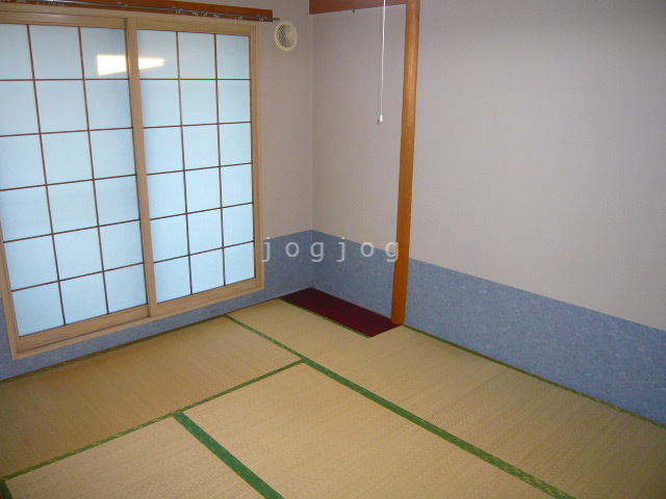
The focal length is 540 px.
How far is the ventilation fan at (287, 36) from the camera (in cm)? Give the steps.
Endpoints: (285, 20), (285, 51)
True size ≈ 20.7 cm
Apparent size = 51 - 20 = 31 px
Distance from the camera = focal length × true size / apparent size = 540 × 20.7 / 31 = 360.6 cm
